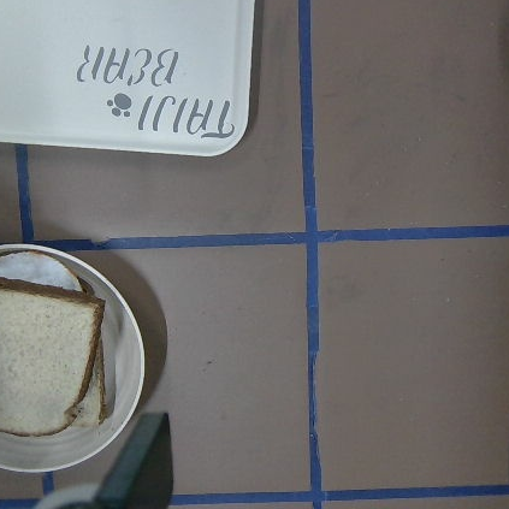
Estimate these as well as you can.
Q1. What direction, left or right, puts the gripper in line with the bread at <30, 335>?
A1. left

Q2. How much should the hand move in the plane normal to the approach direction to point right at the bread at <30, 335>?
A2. 228 millimetres left, 67 millimetres down

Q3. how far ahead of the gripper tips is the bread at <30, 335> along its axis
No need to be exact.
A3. 286 millimetres

